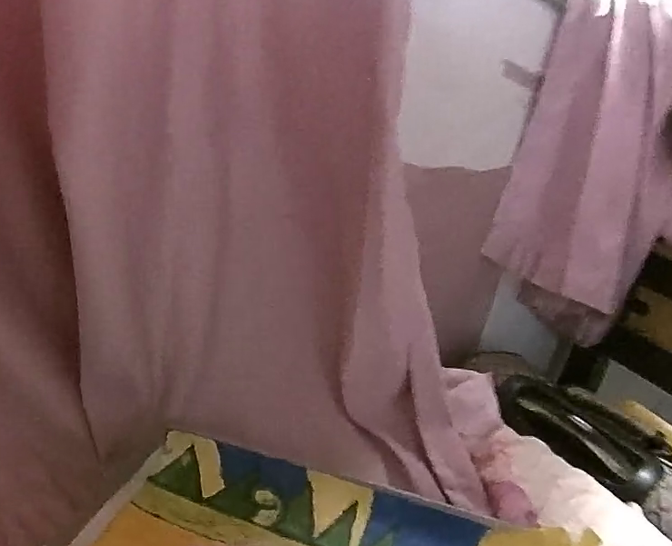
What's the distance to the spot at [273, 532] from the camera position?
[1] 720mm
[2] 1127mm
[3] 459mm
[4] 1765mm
[3]

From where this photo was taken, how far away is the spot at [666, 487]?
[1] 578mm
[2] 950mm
[1]

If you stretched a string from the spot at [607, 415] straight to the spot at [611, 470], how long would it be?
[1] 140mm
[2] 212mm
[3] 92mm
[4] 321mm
[3]

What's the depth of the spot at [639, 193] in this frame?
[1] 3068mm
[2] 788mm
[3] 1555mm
[2]

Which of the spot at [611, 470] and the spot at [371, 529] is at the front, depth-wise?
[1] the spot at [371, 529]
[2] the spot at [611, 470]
[1]

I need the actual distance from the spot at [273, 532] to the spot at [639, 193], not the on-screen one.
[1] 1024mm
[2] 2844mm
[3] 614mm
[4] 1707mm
[3]

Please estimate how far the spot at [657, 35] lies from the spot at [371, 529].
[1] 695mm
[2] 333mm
[1]

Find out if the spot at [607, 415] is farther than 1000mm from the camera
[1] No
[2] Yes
[1]

